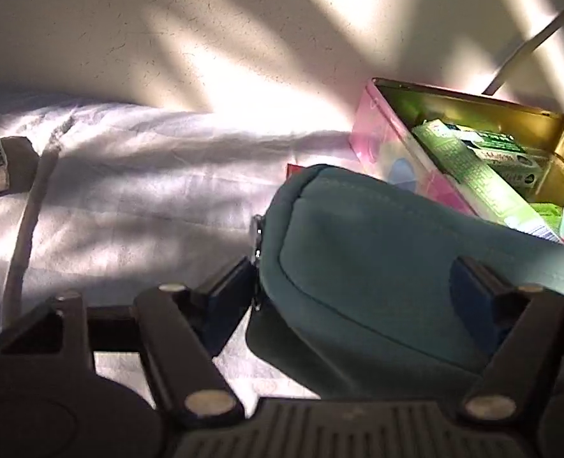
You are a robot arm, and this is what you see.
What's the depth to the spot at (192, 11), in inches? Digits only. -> 16.3
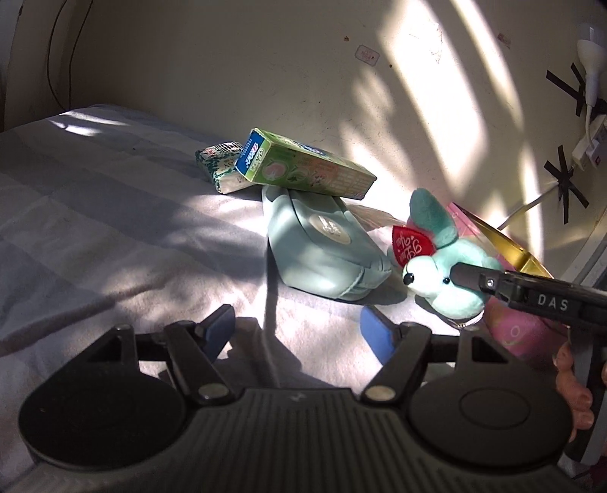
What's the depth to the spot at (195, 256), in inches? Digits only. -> 7.7
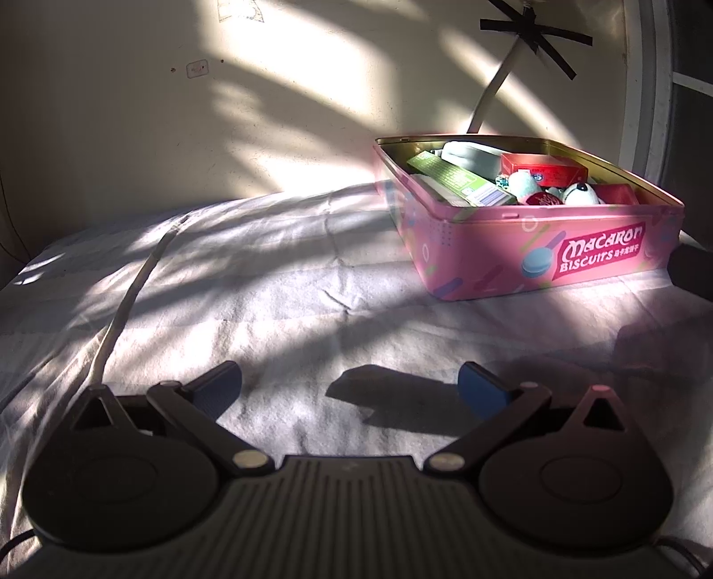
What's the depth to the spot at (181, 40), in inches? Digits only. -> 13.4
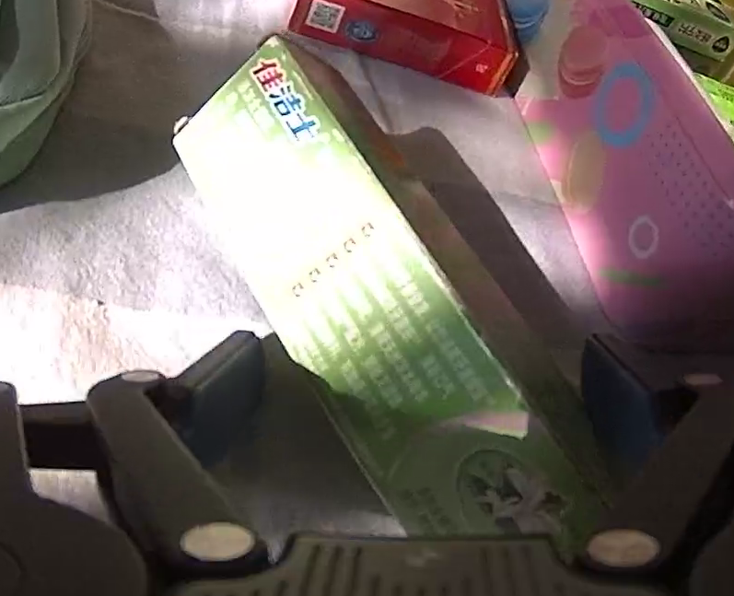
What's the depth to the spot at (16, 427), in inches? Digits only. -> 3.4
